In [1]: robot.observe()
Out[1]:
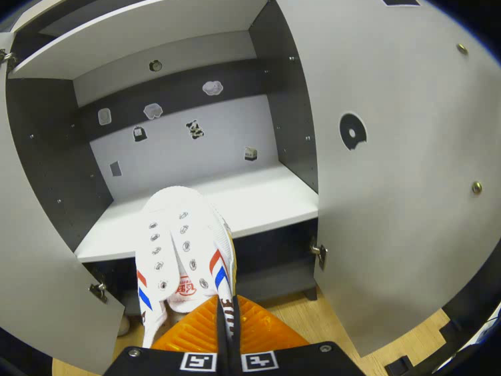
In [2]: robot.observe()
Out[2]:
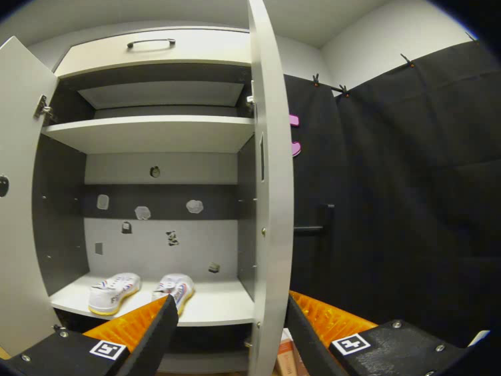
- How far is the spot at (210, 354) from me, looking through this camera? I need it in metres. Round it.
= 0.44
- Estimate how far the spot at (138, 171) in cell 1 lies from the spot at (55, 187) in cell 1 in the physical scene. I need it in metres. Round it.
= 0.27
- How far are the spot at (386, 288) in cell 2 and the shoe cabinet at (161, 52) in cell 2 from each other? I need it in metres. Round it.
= 1.35
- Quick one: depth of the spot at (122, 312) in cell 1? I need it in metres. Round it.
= 0.41
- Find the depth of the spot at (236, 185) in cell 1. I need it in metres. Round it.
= 0.56
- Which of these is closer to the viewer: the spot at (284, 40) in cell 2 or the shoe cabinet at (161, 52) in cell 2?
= shoe cabinet at (161, 52) in cell 2
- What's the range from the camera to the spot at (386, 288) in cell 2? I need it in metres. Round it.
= 0.79
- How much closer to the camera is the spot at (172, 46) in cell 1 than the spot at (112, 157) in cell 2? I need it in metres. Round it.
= 0.23
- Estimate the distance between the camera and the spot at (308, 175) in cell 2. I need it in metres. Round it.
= 1.06
